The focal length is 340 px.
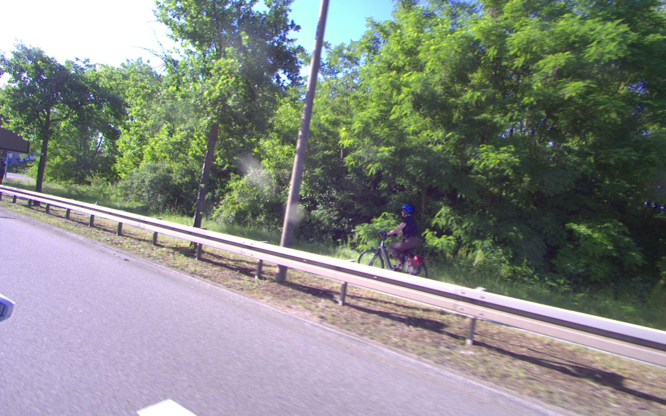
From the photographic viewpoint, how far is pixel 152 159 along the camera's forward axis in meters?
22.6

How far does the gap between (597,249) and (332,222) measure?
28.1ft

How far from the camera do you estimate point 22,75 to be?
565 inches

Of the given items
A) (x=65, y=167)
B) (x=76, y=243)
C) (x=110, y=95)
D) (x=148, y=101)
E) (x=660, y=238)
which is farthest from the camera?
(x=65, y=167)

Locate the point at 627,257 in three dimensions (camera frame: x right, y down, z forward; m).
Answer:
(8.69, 1.14, 10.14)

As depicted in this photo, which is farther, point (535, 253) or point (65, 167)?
point (65, 167)

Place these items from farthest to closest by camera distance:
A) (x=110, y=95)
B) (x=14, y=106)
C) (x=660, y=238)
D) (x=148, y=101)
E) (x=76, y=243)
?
(x=110, y=95)
(x=14, y=106)
(x=660, y=238)
(x=148, y=101)
(x=76, y=243)

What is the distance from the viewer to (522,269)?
10112mm

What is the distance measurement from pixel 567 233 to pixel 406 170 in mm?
5219

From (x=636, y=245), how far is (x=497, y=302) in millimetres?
6679

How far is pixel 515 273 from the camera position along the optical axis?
1038cm

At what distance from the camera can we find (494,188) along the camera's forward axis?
11.6 metres

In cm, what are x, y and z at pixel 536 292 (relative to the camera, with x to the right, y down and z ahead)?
(484, 173, 819)

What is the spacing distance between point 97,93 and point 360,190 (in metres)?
13.0

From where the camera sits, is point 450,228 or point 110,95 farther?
point 110,95

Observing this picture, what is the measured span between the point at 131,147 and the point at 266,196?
20.4 feet

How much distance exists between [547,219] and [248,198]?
429 inches

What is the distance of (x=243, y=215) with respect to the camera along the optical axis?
16.6 metres

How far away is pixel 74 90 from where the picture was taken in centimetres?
1406

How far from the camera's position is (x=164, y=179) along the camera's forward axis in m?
18.9

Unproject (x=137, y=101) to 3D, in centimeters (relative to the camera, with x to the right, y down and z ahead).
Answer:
(-617, -349, 1072)

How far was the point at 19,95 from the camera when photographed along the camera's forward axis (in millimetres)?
13666

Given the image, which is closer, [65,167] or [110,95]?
[110,95]
